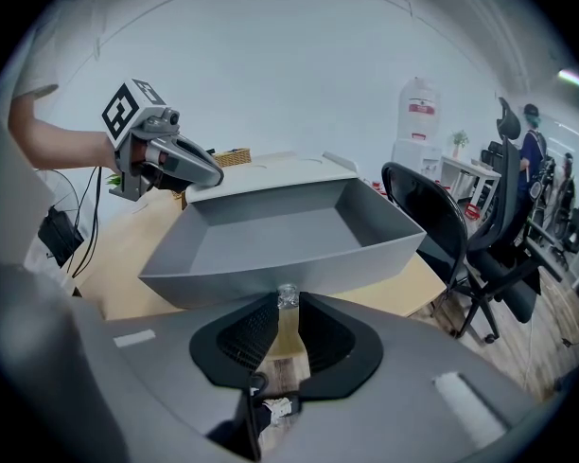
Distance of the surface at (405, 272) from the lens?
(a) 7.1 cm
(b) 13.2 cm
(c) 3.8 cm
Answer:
(b) 13.2 cm
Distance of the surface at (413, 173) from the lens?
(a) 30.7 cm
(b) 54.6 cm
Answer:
(a) 30.7 cm
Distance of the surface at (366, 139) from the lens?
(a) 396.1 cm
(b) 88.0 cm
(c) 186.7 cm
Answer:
(b) 88.0 cm
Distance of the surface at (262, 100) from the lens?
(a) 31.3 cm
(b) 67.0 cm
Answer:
(b) 67.0 cm
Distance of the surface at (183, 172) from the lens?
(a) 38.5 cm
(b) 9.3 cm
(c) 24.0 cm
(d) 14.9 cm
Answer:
(d) 14.9 cm
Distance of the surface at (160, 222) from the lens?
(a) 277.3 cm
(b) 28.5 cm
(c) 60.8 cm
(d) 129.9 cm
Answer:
(b) 28.5 cm
